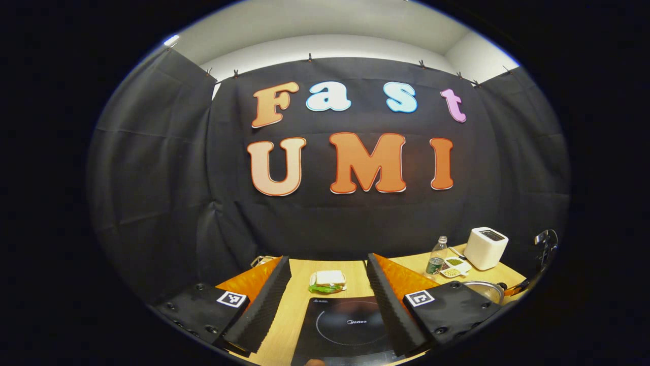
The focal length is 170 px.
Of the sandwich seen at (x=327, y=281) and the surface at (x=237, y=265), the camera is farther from the surface at (x=237, y=265).
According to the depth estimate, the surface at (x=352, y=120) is 73.7cm from the camera.
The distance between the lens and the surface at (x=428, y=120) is 68.7cm.
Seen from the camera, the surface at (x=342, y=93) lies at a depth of 73.4cm.
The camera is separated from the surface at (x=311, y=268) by 63.8cm.
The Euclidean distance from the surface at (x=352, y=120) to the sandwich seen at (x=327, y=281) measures 79.9cm.
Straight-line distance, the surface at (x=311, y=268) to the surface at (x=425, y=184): 72.3cm.
